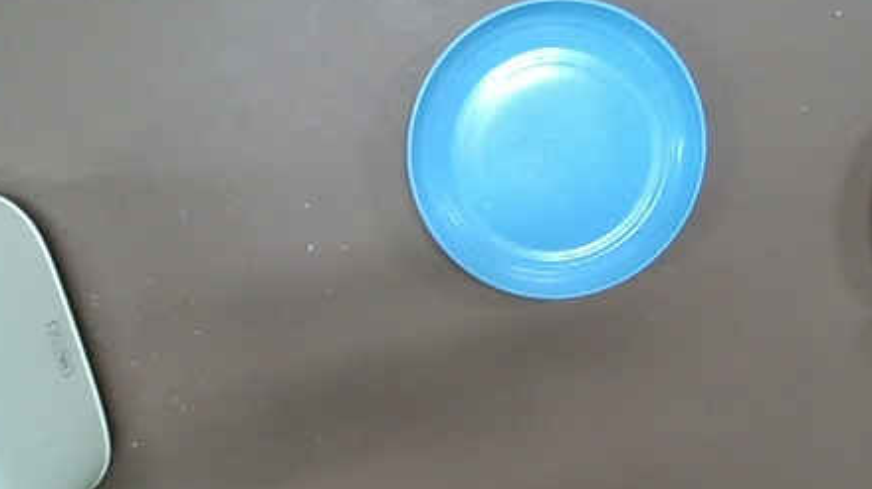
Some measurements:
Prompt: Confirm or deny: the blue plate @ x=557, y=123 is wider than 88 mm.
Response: Yes.

